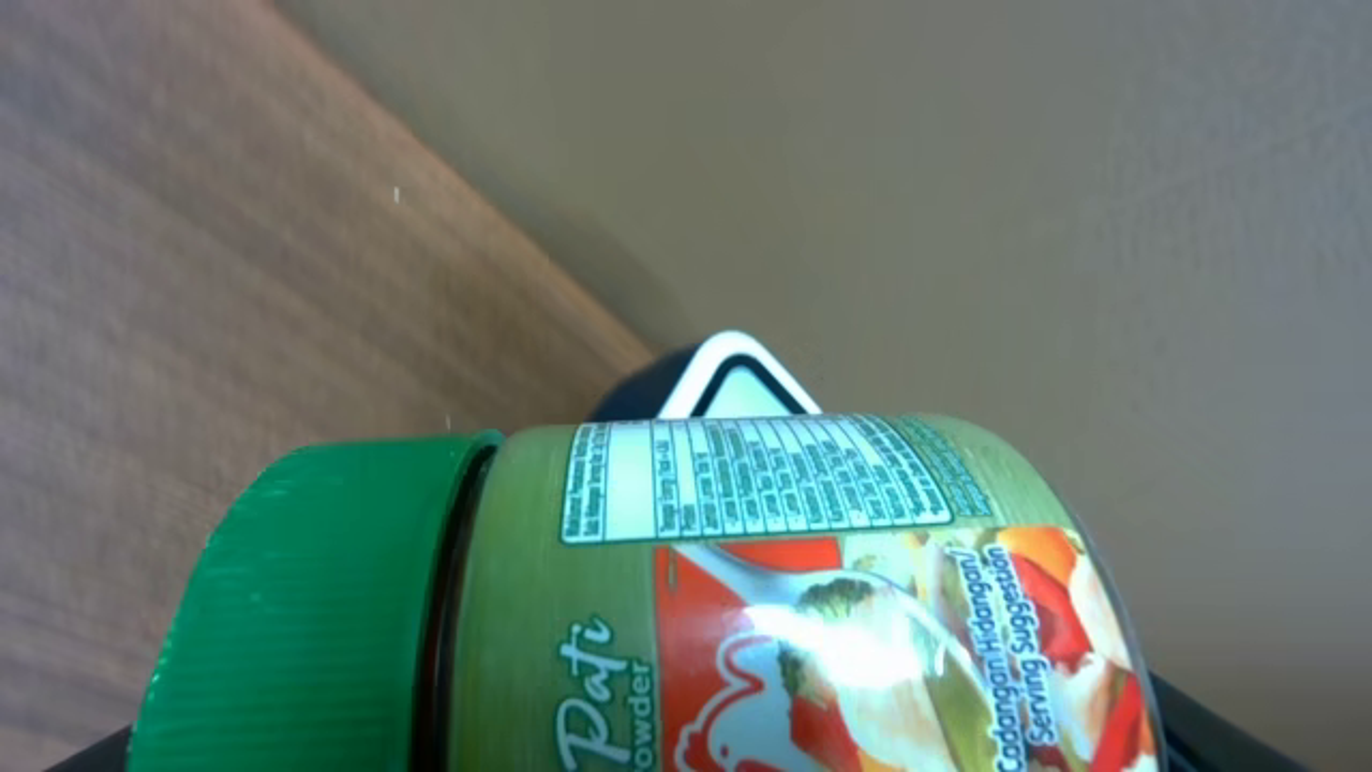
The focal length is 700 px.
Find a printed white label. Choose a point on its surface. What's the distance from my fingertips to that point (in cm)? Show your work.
Where the fingertips would meet: at (680, 633), depth ≈ 9.5 cm
Printed white label: at (697, 479), depth ≈ 7.3 cm
Ahead = object depth − fingertip depth = 7.3 − 9.5 = -2.2 cm
Right of the fingertips ≈ 0.2 cm
Down from the fingertips ≈ -2.4 cm
Total distance = √(ahead² + right² + down²) = √((-2.2)² + 0.2² + (-2.4)²) = 3.3 cm
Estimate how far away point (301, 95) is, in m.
0.27
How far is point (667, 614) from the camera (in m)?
0.06
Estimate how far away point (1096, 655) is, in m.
0.06
